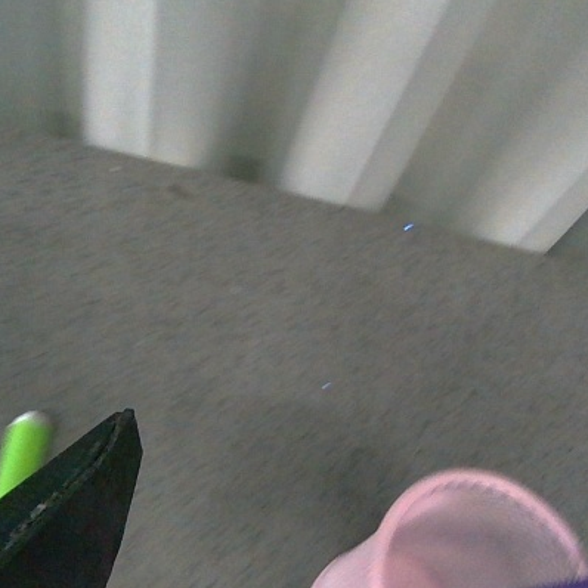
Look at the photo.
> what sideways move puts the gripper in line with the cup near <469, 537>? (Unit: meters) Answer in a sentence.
The off-center distance of the cup near <469, 537> from the gripper centerline is 0.053 meters to the right.
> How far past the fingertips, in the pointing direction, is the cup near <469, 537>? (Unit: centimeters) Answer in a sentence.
The axial distance from the jaws to the cup near <469, 537> is 8.4 centimeters.
